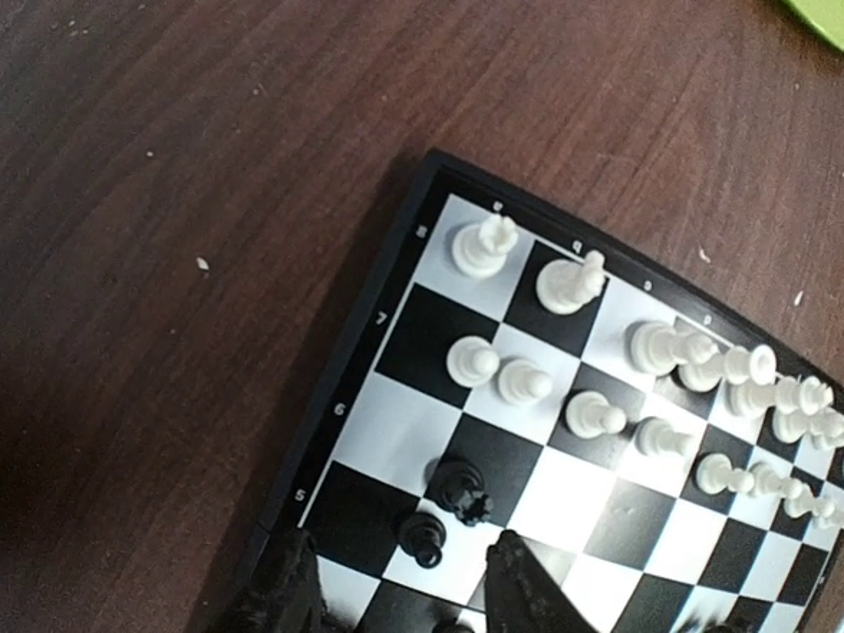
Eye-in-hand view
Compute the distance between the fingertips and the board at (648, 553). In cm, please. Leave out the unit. 11.8
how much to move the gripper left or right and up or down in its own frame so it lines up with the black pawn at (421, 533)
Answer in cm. 0.6 to the right and 4.0 down
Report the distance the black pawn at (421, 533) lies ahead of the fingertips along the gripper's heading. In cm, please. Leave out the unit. 3.7
